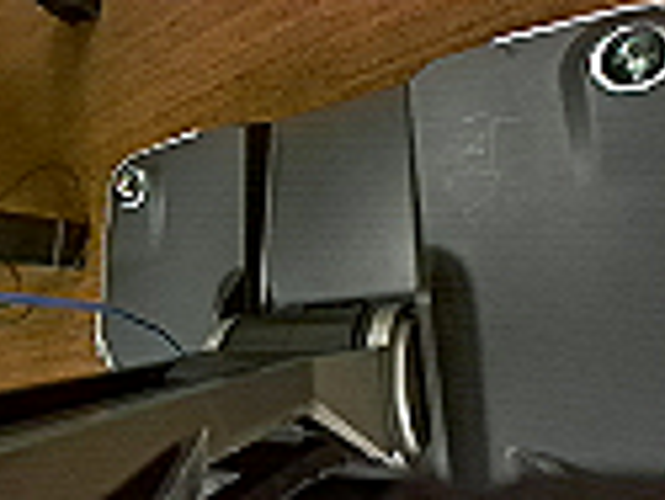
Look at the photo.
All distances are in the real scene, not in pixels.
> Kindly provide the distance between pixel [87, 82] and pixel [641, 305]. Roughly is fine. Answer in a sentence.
A string stretched from pixel [87, 82] to pixel [641, 305] would measure 0.92m.
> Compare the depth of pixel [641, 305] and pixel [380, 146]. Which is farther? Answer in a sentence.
Between pixel [641, 305] and pixel [380, 146], the more distant from the lens is pixel [380, 146].
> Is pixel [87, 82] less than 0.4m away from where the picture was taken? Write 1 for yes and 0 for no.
0
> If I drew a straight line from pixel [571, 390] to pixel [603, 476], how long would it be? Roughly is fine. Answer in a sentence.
A string stretched from pixel [571, 390] to pixel [603, 476] would measure 0.07m.
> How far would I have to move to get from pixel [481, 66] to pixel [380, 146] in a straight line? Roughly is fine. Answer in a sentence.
In the real scene, pixel [481, 66] and pixel [380, 146] are separated by 0.13m, point to point.
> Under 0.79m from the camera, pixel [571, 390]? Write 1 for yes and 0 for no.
1
